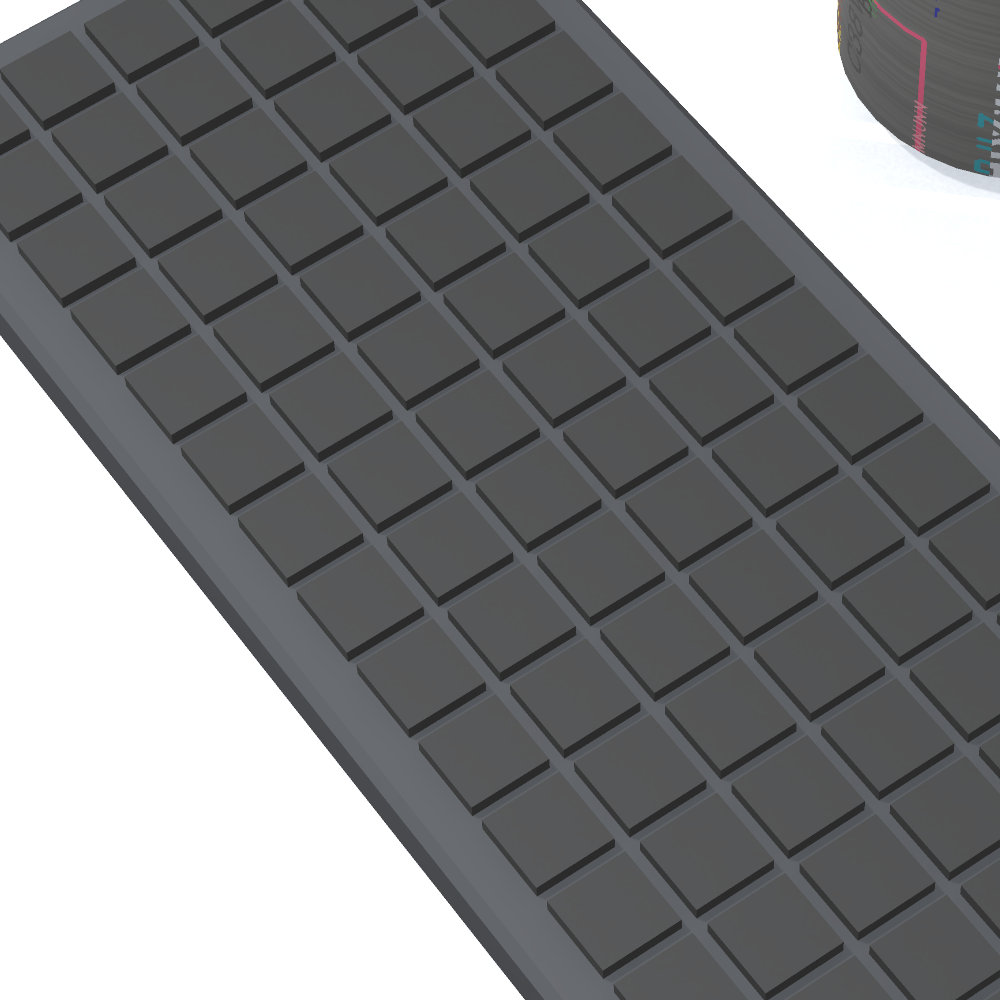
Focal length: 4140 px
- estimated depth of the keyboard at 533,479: 732 millimetres
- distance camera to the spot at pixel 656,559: 725 millimetres
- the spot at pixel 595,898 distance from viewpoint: 685 millimetres
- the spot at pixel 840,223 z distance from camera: 783 millimetres
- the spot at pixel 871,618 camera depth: 713 millimetres
